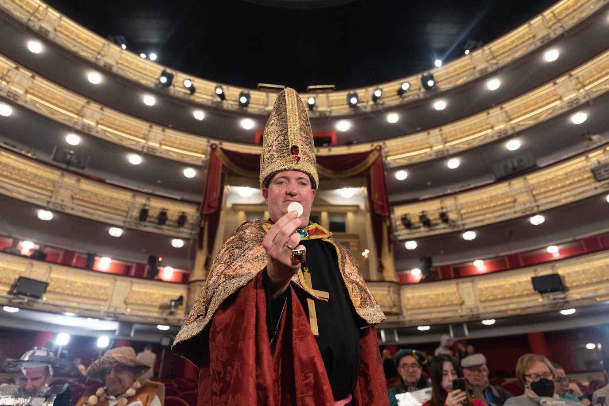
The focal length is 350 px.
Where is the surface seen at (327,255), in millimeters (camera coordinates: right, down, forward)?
(123, 276, 1844)

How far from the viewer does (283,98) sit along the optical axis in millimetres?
2092

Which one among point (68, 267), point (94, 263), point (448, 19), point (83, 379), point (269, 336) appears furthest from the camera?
point (448, 19)

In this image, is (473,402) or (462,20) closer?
(473,402)

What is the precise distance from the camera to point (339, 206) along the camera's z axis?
14.0 meters

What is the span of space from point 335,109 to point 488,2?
10.4 meters

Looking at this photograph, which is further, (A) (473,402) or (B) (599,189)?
(B) (599,189)

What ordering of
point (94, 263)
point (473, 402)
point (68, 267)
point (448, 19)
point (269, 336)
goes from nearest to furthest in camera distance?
point (269, 336), point (473, 402), point (68, 267), point (94, 263), point (448, 19)

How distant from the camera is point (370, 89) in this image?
55.7 feet

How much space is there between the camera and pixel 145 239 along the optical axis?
12961 millimetres

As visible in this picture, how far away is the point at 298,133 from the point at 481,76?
1528 cm

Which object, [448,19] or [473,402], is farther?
[448,19]

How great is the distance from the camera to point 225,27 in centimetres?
2084

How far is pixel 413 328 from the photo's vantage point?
442 inches

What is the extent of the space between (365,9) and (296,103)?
2218 centimetres

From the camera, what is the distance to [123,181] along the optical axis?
14.5 metres

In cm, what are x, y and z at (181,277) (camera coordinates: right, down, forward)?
(-482, 294, 1370)

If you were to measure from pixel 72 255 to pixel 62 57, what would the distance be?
7577 mm

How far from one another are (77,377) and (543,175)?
46.5ft

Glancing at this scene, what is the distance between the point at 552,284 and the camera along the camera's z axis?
9.79 metres

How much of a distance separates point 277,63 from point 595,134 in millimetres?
16564

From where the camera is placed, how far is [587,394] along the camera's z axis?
5.31 meters

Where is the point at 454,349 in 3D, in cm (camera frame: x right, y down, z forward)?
(472, 460, 1095)
